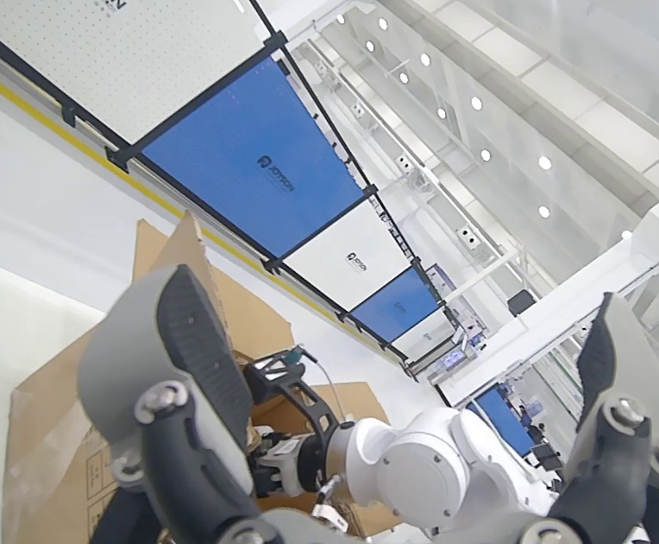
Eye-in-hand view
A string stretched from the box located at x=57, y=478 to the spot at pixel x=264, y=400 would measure 0.17 m.
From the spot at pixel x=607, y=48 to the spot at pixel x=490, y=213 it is 3.67 m.
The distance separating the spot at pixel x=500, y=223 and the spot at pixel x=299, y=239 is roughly 5.65 m.
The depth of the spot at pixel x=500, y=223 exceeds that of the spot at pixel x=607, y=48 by 3.08 m.
